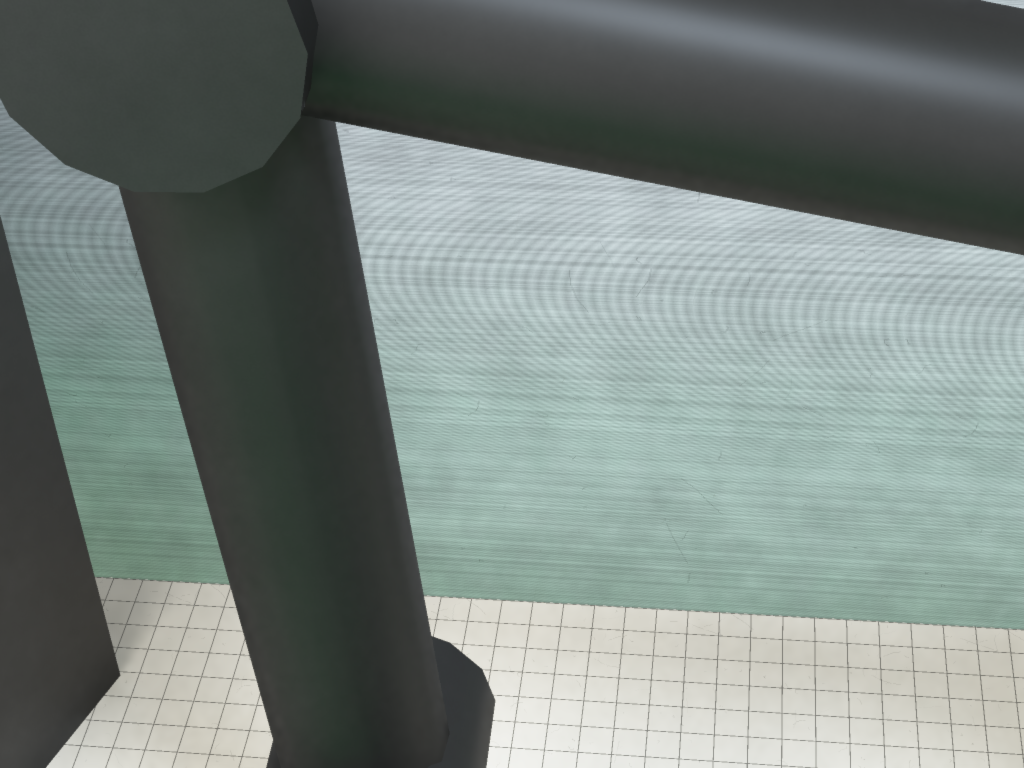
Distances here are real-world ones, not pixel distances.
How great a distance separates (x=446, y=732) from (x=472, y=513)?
587mm

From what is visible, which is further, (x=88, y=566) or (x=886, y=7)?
(x=88, y=566)

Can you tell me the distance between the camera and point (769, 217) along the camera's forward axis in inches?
48.90

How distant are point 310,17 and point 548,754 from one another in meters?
0.664

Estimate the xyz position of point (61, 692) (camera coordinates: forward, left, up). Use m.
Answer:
(1.147, 0.278, -0.190)

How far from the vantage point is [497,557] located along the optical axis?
147.8 cm

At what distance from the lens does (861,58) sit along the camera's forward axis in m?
0.588

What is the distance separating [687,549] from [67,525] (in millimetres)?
527

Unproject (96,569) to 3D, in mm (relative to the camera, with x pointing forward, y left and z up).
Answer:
(1542, 345, -154)

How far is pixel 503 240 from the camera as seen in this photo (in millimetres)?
1280

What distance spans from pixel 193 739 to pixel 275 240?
0.594m

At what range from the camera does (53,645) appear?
44.33 inches

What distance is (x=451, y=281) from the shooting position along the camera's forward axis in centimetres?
130.8

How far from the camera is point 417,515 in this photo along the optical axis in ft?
4.784

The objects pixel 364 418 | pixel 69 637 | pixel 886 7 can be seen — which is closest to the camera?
pixel 886 7

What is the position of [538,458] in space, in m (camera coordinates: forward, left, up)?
(1.405, -0.020, -0.056)

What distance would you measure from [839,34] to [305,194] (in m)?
0.191

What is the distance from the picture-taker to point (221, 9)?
56.6cm

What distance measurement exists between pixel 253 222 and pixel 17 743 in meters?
0.584

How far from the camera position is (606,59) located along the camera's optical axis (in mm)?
587

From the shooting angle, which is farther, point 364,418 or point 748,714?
point 748,714

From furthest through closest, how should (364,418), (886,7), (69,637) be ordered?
(69,637) > (364,418) > (886,7)

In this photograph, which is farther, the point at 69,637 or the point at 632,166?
the point at 69,637
